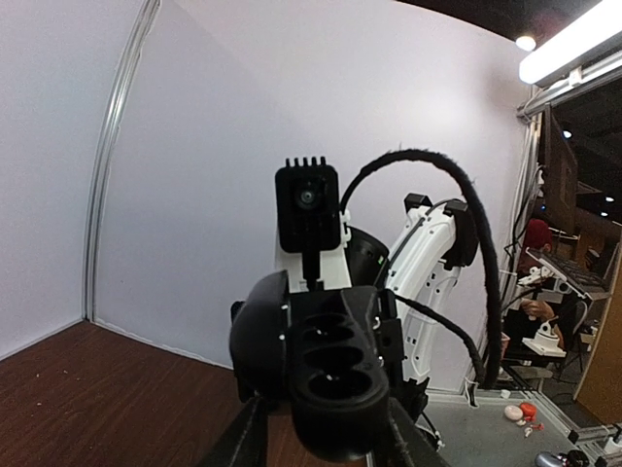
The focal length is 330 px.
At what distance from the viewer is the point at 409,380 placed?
0.458m

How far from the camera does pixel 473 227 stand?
40.0 cm

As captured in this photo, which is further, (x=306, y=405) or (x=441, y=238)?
(x=441, y=238)

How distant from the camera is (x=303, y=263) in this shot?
19.2 cm

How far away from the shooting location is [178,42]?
2.231ft

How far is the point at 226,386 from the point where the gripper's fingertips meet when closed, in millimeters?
593

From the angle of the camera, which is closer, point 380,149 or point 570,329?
point 380,149

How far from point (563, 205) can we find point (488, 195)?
185 mm

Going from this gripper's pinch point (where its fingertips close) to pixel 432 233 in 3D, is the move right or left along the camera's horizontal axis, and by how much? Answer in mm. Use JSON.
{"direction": "right", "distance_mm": 137}

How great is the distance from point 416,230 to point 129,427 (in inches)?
20.39

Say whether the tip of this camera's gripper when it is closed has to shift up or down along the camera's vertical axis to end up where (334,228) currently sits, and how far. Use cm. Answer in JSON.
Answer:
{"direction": "up", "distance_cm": 6.2}

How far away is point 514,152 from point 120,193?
977 mm

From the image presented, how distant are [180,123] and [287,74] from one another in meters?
0.277

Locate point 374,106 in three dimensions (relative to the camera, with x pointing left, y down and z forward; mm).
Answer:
(-122, -304, 678)

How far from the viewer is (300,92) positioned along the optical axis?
0.682 m

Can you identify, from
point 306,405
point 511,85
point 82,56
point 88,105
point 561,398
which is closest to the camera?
point 306,405

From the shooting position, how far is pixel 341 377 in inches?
2.88

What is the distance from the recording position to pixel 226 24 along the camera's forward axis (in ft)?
2.208

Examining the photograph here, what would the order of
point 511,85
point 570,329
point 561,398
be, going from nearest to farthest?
point 511,85, point 570,329, point 561,398

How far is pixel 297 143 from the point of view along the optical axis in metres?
0.691

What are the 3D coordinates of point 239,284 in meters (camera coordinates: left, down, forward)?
(0.181, 0.092, 0.720)

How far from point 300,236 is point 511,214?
684 mm

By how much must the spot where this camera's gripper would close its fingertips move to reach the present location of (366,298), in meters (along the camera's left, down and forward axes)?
(-0.023, -0.026, 0.069)

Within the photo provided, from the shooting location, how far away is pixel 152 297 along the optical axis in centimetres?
73.0

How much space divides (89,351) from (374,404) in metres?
0.736

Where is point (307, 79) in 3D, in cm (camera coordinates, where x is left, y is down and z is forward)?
(2.7, -37.2, 67.9)
